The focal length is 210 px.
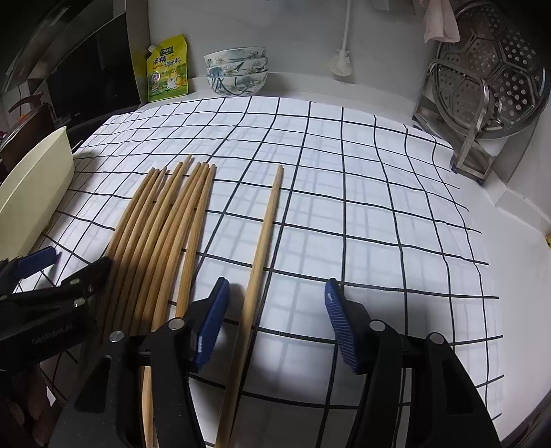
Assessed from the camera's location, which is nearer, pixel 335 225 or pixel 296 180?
pixel 335 225

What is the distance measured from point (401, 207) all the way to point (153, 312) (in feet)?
0.71

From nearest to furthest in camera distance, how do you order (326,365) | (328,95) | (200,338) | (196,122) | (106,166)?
(200,338) → (326,365) → (106,166) → (196,122) → (328,95)

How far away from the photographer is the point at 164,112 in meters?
0.30

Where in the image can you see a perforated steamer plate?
(515, 88)

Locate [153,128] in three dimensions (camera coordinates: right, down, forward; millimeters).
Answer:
(-203, -176, 272)

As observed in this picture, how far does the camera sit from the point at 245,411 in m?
0.08

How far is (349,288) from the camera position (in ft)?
0.42

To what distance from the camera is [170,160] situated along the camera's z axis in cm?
21.2

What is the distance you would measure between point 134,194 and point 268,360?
18.4cm

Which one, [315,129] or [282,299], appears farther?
[315,129]

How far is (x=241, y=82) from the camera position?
29.0 cm

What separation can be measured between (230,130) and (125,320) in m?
0.25

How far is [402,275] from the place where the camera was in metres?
0.13

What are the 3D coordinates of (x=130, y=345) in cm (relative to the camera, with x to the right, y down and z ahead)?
(-5.9, 4.5, 6.2)

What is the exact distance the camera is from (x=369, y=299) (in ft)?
0.40

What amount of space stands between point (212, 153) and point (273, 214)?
0.12m

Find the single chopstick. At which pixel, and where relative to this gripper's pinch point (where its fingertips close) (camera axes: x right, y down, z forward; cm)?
[265,234], offset (-0.9, -3.7, 2.0)

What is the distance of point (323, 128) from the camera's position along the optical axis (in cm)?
25.5
